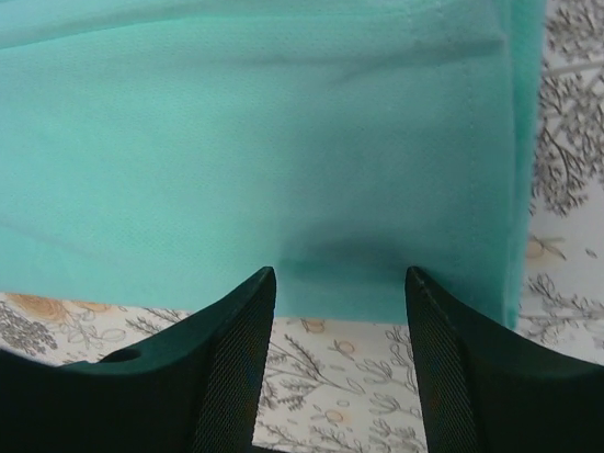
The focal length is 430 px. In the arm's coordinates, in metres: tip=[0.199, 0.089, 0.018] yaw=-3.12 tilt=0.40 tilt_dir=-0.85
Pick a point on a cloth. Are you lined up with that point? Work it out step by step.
Cloth: pixel (209, 117)
Spot straight below the gripper: (345, 263)
Gap right in the picture ≈ -0.044 m
Gap up in the picture ≈ 0.051 m
Picture right, in the arm's axes = (cos(yaw), sin(yaw)) = (cos(-3.12), sin(-3.12)) = (-1.000, -0.022)
Picture up, in the arm's axes = (-sin(yaw), cos(yaw)) = (0.022, -1.000)
Move = gap right × picture right + gap up × picture up = -0.044 × (-1.000, -0.022) + 0.051 × (0.022, -1.000) = (0.045, -0.050) m
Target = tip + move = (0.199, 0.089) + (0.045, -0.050) = (0.244, 0.039) m
Length of the move = √(0.045² + (-0.050)²) = 0.067 m
Lined up (within 0.02 m)? 0.067 ≥ 0.02, so no
